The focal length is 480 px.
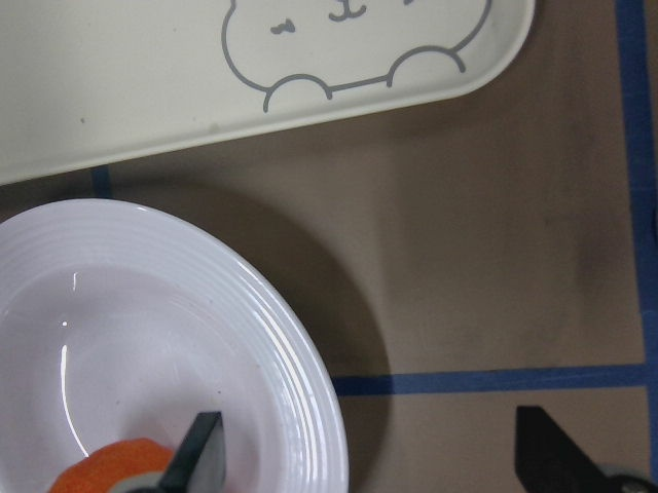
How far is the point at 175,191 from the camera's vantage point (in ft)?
0.755

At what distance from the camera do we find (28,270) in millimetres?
228

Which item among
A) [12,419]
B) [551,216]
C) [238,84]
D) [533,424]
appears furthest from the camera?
[12,419]

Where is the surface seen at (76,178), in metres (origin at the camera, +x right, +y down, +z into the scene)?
(-0.132, -0.033, 0.242)

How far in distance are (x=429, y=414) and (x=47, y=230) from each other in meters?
0.195

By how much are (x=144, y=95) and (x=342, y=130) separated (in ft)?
0.320

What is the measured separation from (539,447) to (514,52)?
0.140 metres

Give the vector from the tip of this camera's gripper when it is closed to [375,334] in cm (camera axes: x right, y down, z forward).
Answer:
(0.8, -1.8, 5.8)

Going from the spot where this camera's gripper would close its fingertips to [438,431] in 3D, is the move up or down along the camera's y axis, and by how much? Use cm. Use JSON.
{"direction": "down", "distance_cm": 2.7}

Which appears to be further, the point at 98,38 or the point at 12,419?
the point at 12,419

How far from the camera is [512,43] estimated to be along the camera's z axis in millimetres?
185

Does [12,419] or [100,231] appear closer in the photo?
[100,231]

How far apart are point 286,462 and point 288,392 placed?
0.039 meters

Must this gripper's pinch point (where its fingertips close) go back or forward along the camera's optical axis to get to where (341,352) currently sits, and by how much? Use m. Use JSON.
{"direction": "forward", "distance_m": 0.063}

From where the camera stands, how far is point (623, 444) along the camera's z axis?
20.0 centimetres

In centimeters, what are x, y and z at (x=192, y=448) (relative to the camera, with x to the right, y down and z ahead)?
(-3.6, 5.2, 12.0)

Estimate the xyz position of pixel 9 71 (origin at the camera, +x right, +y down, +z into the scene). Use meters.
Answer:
(-0.166, -0.088, 0.240)

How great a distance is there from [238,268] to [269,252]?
2.5cm

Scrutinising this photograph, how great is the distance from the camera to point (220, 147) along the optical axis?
0.222m

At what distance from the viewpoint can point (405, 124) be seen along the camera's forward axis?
20.2 centimetres

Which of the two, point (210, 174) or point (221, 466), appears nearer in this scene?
point (221, 466)

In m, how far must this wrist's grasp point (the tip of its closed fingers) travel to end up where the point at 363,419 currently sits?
0.070

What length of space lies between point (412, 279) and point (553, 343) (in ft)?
0.211

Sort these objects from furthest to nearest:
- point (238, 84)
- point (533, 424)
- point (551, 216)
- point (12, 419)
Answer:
point (12, 419) > point (238, 84) > point (551, 216) > point (533, 424)

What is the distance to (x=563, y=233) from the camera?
194 mm

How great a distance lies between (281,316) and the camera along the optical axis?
0.662ft

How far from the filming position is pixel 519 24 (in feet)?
0.603
